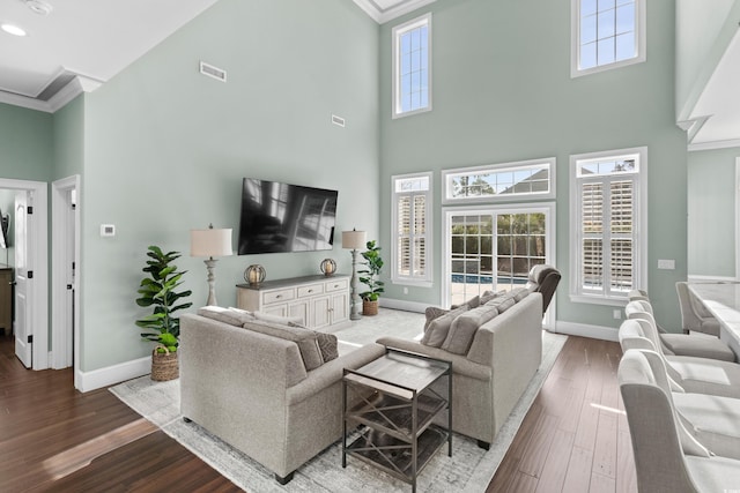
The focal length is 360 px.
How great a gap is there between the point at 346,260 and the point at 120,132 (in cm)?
388

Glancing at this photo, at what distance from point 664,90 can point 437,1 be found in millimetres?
4071

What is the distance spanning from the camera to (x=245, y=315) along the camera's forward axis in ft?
8.91

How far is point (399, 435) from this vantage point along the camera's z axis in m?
2.04

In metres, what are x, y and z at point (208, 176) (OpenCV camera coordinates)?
(-1.97, -0.86, 4.38)

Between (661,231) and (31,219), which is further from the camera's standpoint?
(661,231)

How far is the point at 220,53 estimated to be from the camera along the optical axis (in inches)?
175

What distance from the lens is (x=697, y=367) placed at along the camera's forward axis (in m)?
2.36

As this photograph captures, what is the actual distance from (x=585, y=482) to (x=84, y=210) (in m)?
4.55

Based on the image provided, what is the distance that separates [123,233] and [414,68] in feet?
19.5

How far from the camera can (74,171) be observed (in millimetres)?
3488

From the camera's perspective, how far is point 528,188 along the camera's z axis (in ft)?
18.9

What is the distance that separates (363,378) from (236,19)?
15.7 feet

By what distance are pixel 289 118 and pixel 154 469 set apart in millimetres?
4586

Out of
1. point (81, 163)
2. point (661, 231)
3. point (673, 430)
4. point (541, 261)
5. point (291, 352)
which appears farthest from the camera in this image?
point (541, 261)

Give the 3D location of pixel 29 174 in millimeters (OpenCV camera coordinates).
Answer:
(-3540, -745, 3721)

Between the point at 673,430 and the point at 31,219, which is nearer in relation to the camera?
the point at 673,430

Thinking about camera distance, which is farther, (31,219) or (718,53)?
(31,219)

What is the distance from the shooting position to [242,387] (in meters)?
2.31

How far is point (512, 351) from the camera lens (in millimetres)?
2840

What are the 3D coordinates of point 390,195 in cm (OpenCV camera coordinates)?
(41, -103, 722)

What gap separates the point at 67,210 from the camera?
3916 mm

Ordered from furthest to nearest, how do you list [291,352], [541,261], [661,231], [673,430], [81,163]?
[541,261], [661,231], [81,163], [291,352], [673,430]
